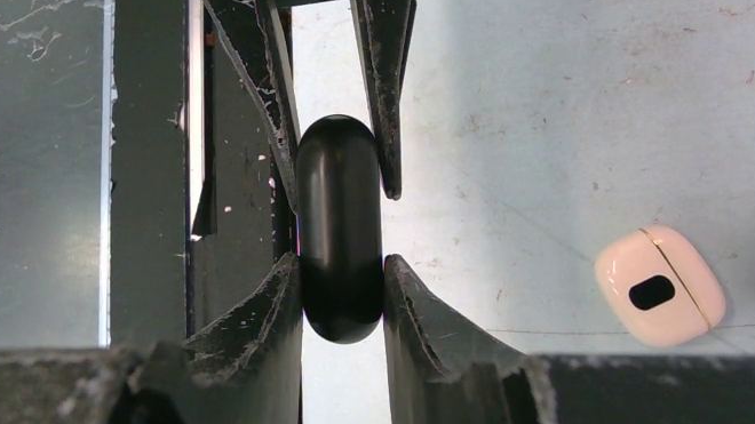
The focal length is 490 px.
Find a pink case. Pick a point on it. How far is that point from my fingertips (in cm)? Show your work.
Where the fingertips would meet: at (343, 265), depth ≈ 14.9 cm
Pink case: at (653, 256), depth ≈ 22.5 cm
Ahead = object depth - fingertip depth = 22.5 - 14.9 = 7.6 cm
Right of the fingertips ≈ 14.2 cm
Down from the fingertips ≈ 0.5 cm
Straight-line distance = √(ahead² + right² + down²) = √(7.6² + 14.2² + 0.5²) = 16.1 cm
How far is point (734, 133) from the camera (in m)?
0.241
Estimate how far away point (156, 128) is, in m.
0.330
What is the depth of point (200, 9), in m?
0.333
